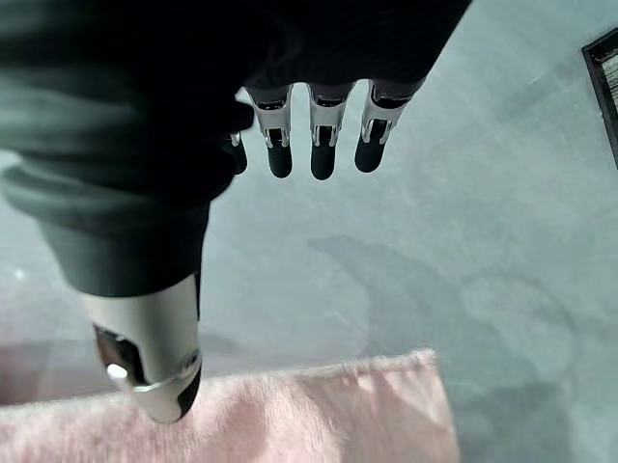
Could you tell me how far apart the point at (33, 383) and the point at (256, 229) really are (centimetres)?
17.9 cm
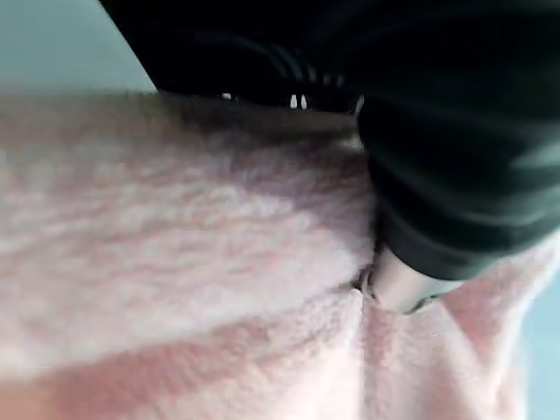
Could you tell me how far apart the point at (30, 163) and the point at (140, 287) really are (centimetres)?
3.9 cm
